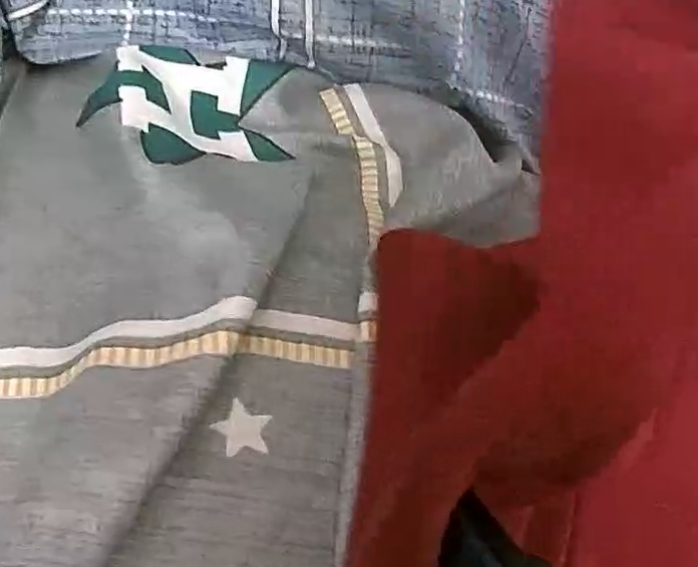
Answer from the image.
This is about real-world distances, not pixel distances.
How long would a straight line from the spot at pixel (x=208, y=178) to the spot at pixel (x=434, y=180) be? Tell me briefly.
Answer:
roughly 79 millimetres
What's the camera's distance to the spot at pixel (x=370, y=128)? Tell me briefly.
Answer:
Approximately 244 millimetres.
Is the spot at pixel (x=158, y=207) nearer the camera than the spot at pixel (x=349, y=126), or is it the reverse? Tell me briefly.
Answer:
the spot at pixel (x=158, y=207)
